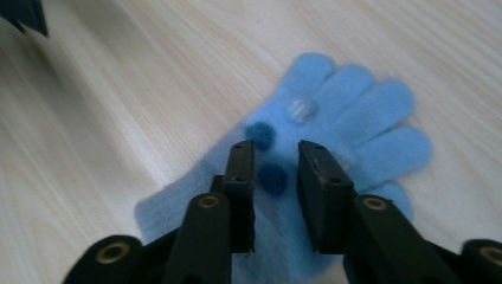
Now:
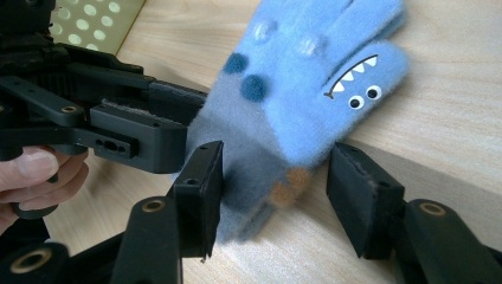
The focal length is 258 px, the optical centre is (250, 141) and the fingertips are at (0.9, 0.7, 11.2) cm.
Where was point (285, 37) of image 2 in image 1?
[321, 130]
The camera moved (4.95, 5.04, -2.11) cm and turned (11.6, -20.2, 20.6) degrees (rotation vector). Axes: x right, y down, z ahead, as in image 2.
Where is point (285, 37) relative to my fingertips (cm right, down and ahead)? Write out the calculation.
In image 1: (321, 130)
Lens distortion: small
Without the rotation = (321, 130) rotated by (-11.6, 20.2, -20.6) degrees = (432, 137)
Disparity in x = 432 - 285 = 147 px
Pixels from centre = 432 - 250 = 182 px
Depth = (focal length × move right - pixels from centre × move ahead) / disparity = (258 × 4.95 - 182 × (-2.11)) / 147 = (1277.1 - (-384.02)) / 147 = 1661.12 / 147 = 11.3 cm
Right of the camera = (x - centre x) × depth / focal length = (285 - 250) × 11.3 / 258 = 1.5 cm
Down from the camera = (y - centre y) × depth / focal length = (37 - 141) × 11.3 / 258 = -4.6 cm
From the fingertips = (right, down, depth) - fingertips = (1.5, -4.6, 11.3) - (0.9, 0.7, 11.2) = (0.6, -5.3, 0.1) cm
Would the fingertips close on that exact spot? no
